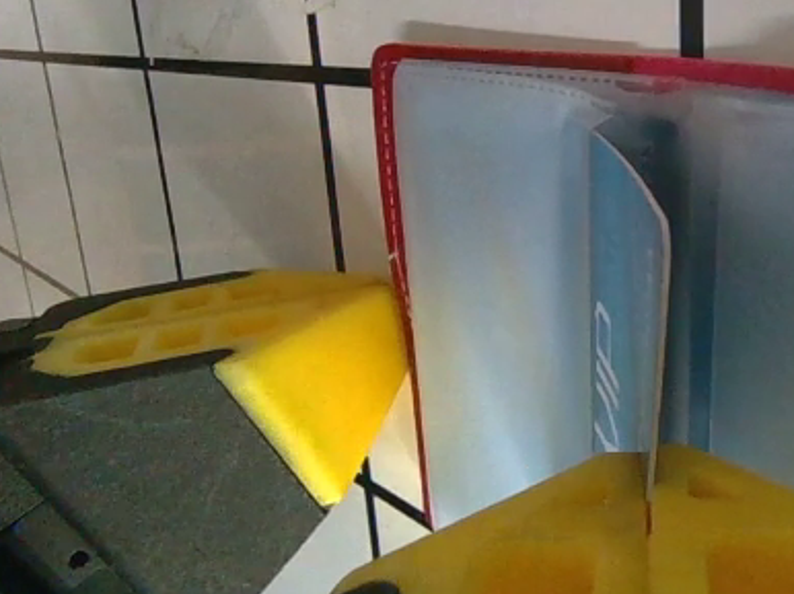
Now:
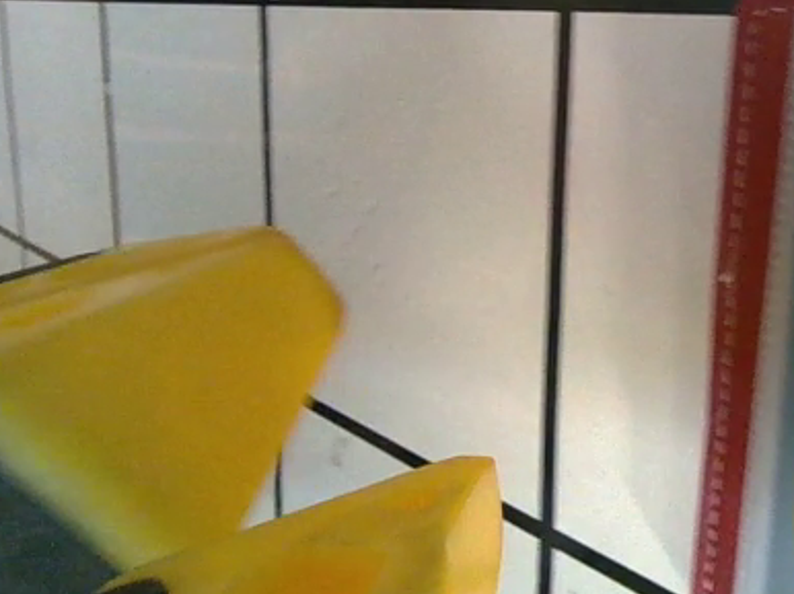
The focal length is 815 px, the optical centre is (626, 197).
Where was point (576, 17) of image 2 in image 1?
[325, 88]
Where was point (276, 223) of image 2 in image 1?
[178, 245]
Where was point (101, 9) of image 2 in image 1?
[45, 68]
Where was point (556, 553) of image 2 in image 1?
[374, 499]
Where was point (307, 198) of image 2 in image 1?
[194, 226]
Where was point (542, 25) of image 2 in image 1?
[307, 94]
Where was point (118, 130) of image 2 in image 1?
[70, 169]
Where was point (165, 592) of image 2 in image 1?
on the gripper
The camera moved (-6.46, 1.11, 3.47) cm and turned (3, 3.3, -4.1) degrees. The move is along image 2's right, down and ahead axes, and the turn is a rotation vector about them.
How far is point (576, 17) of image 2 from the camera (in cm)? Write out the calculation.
In image 1: (325, 88)
Lens distortion: small
With the camera's turn undone = (325, 88) rotated by (-3, -3.3, 4.1) degrees = (280, 106)
Shift in x = 280 - 576 = -296 px
Pixels from centre = 280 - 626 = -346 px
Depth = (focal length * move right - pixels from centre * move ahead) / shift = (815 * (-6.46) - (-346) * 3.47) / (-296) = (-5264.9 - (-1200.62)) / (-296) = -4064.28 / (-296) = 13.7 cm
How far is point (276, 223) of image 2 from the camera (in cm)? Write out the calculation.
In image 1: (178, 245)
Lens distortion: small
With the camera's turn undone = (178, 245) rotated by (-3, -3.3, 4.1) degrees = (109, 255)
Shift in x = 109 - 276 = -167 px
Pixels from centre = 109 - 626 = -517 px
Depth = (focal length * move right - pixels from centre * move ahead) / shift = (815 * (-6.46) - (-517) * 3.47) / (-167) = (-5264.9 - (-1793.99)) / (-167) = -3470.91 / (-167) = 20.8 cm
